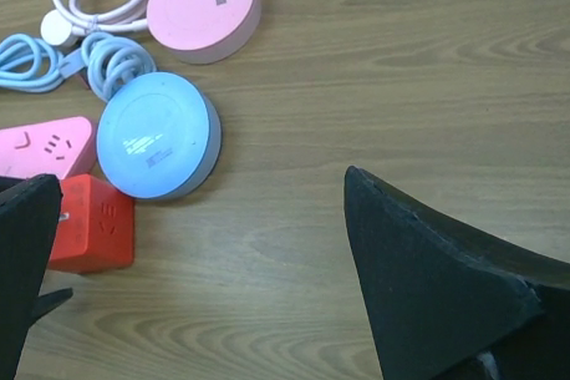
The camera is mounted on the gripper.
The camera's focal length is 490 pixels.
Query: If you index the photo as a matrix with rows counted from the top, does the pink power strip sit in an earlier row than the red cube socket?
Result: yes
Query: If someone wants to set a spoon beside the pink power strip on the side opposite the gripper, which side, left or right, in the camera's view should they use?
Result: left
